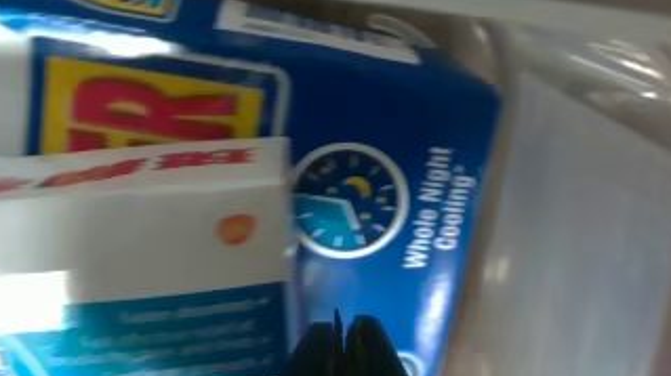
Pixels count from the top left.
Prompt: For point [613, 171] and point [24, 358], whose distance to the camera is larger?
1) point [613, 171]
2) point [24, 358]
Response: 1

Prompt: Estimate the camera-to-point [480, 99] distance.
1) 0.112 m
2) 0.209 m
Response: 1

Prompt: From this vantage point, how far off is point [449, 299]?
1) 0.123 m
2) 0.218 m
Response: 1

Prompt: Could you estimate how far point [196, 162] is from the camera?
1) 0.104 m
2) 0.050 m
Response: 1

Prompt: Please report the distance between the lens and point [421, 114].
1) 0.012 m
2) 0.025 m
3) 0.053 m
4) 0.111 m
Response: 4

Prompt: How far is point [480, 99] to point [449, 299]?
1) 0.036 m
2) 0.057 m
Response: 1

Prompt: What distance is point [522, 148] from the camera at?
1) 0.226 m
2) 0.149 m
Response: 2

